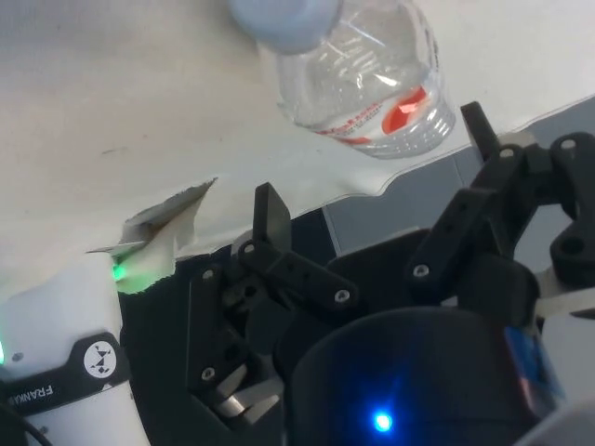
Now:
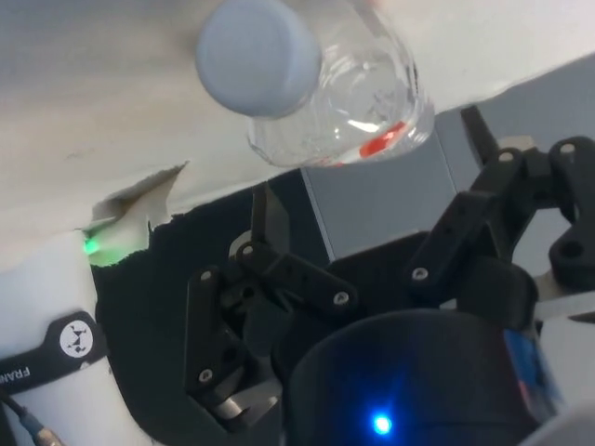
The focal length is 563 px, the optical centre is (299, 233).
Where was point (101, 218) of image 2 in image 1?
[130, 242]
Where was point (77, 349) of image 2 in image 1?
[100, 370]
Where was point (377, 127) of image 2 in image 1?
[400, 83]
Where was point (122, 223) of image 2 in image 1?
[150, 248]
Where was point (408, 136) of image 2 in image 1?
[428, 119]
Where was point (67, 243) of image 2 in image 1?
[96, 265]
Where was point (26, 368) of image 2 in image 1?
[49, 386]
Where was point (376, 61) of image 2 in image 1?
[393, 18]
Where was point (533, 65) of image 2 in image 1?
[555, 97]
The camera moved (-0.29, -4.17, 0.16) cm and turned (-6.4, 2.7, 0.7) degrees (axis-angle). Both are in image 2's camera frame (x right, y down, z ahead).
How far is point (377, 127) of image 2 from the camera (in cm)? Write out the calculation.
In image 1: (400, 83)
Lens distortion: small
With the camera's turn undone = (400, 83) rotated by (6.4, -2.7, -0.7) degrees = (374, 14)
Parallax in y = 14 - 127 = -113 px
Pixels from centre = 14 - 233 = -219 px
Depth = (focal length * move down - pixels from centre * move ahead) / parallax = (563 * (-4.17) - (-219) * 0.16) / (-113) = (-2347.71 - (-35.04)) / (-113) = -2312.67 / (-113) = 20.5 cm
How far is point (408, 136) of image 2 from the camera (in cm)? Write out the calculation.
In image 1: (428, 119)
Lens distortion: small
With the camera's turn undone = (428, 119) rotated by (6.4, -2.7, -0.7) degrees = (402, 52)
Parallax in y = 52 - 136 = -84 px
Pixels from centre = 52 - 233 = -181 px
Depth = (focal length * move down - pixels from centre * move ahead) / parallax = (563 * (-4.17) - (-181) * 0.16) / (-84) = (-2347.71 - (-28.96)) / (-84) = -2318.75 / (-84) = 27.6 cm
